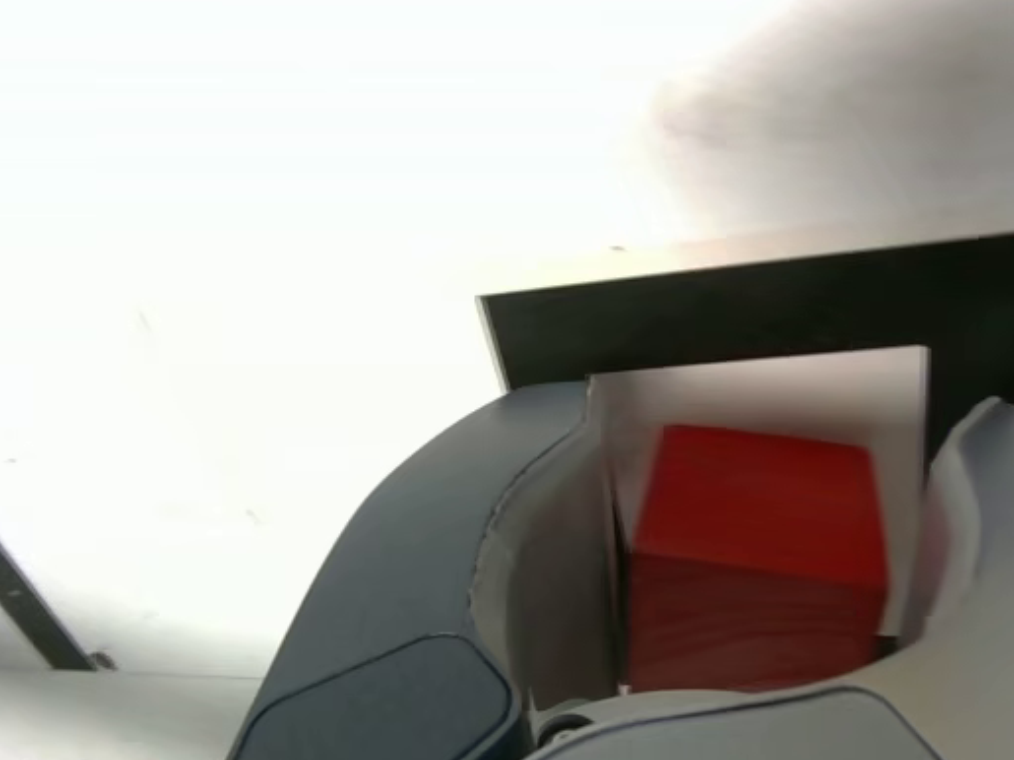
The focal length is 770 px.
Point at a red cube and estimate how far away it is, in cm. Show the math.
Position in the image: (760, 575)
Edges: (633, 557), (885, 563)
Size in the image = sqrt((885 - 633)^2 + (563 - 557)^2) = 252 px
True size: about 3.9 cm
Depth = focal length * true size / size in the image = 770 * 3.9 / 252 = 11.9 cm
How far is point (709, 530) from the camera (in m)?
0.125
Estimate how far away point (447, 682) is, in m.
0.071
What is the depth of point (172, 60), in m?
0.134
